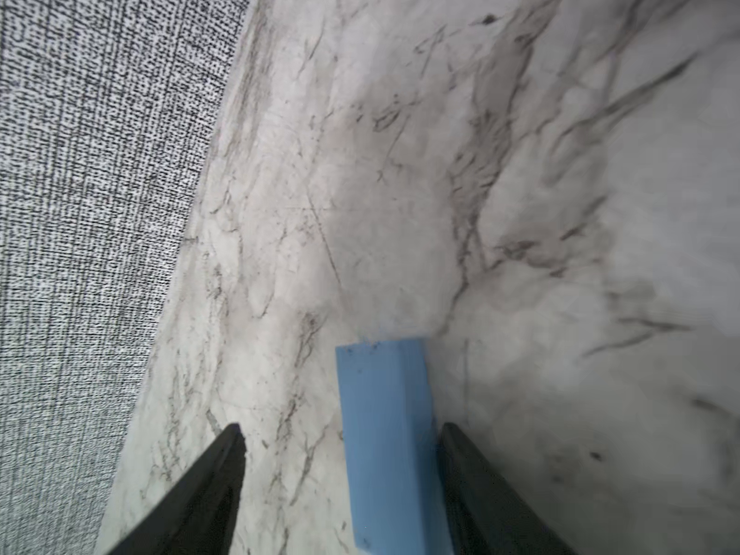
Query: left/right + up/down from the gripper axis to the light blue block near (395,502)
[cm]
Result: right by 1.5; down by 0.6
